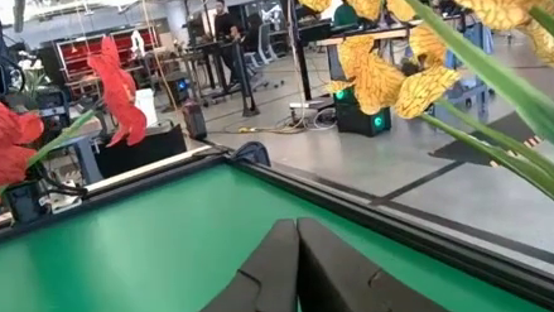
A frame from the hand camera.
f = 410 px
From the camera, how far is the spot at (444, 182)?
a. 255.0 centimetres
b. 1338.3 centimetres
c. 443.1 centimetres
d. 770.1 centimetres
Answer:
a. 255.0 centimetres
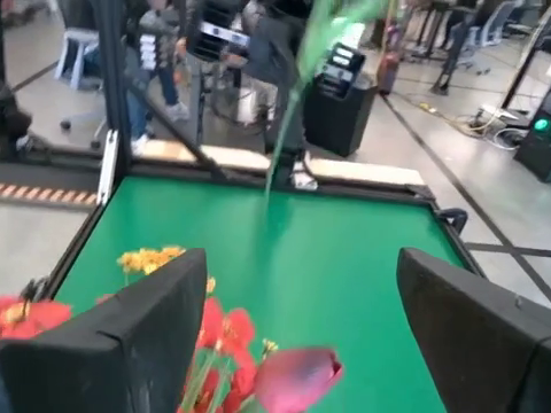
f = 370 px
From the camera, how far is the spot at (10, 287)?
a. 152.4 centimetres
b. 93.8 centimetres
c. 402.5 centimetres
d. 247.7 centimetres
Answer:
a. 152.4 centimetres
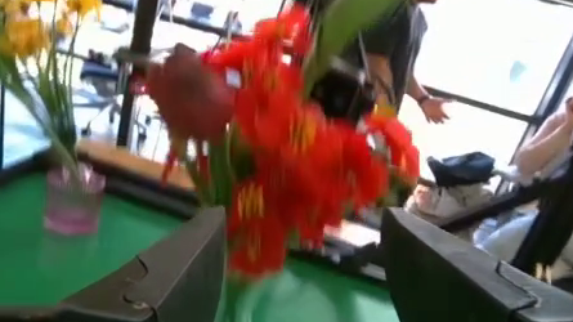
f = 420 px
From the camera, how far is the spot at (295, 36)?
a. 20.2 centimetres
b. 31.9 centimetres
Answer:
a. 20.2 centimetres
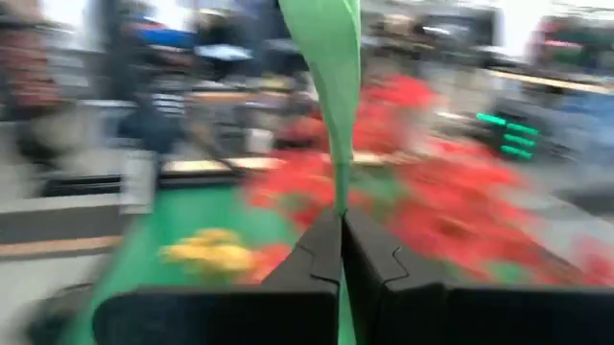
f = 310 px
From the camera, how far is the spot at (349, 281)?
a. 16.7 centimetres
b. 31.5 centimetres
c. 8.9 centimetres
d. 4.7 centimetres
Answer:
c. 8.9 centimetres
